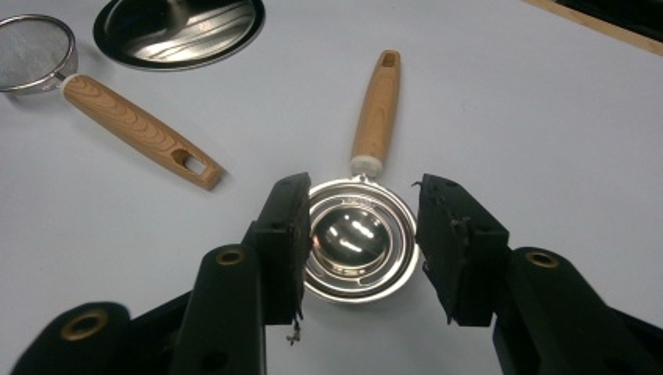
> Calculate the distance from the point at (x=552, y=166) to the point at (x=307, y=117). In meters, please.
Around 0.171 m, point to point.
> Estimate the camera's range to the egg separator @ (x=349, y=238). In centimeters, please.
Around 18.0 cm.
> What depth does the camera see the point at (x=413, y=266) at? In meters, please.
Roughly 0.173 m.
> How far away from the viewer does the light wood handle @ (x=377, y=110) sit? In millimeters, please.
227 mm, roughly.
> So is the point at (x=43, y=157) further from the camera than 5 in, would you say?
Yes.
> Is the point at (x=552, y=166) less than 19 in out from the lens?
Yes.
